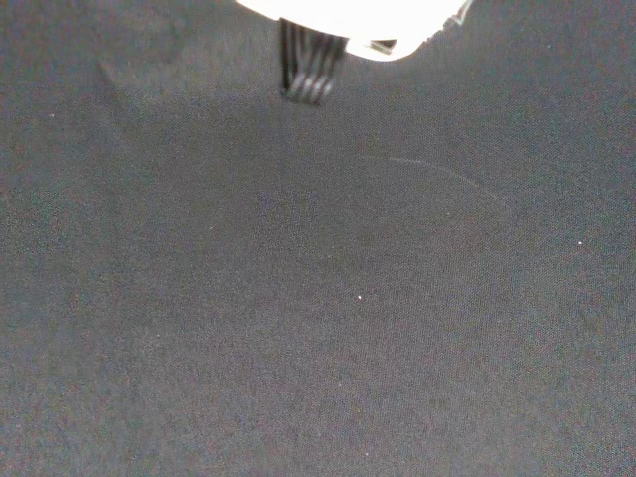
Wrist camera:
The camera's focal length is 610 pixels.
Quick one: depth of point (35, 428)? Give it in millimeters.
274 mm
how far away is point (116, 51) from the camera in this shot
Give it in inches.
10.2 in
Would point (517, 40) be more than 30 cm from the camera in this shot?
no
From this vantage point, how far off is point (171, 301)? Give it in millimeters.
265 mm
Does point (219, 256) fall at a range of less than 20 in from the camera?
yes
